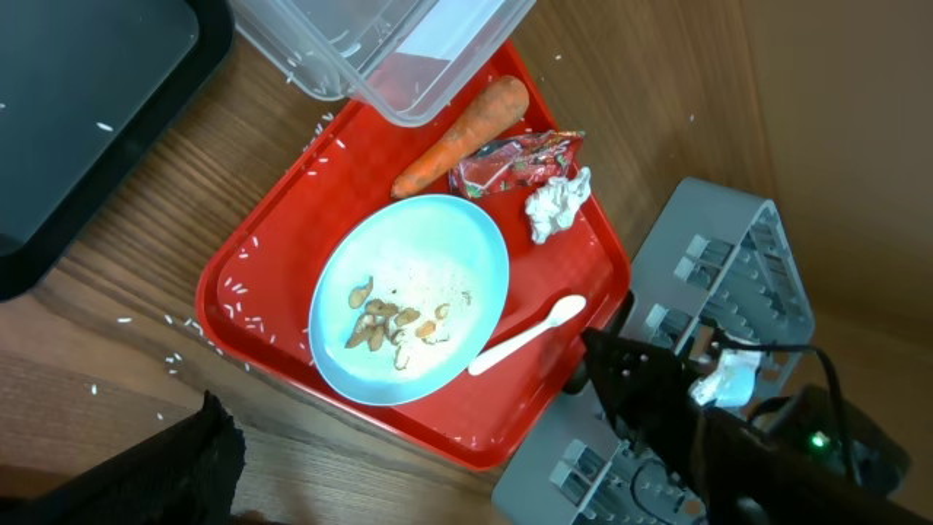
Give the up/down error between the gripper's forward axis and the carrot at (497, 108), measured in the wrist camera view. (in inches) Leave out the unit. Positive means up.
0.8
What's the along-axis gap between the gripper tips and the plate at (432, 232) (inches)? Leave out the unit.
11.2
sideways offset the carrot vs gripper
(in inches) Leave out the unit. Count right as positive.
0.9
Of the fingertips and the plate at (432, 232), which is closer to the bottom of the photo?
the fingertips
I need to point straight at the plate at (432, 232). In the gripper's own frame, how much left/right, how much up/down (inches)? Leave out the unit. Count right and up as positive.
-1.1, -2.9
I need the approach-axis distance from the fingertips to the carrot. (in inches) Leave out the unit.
11.6
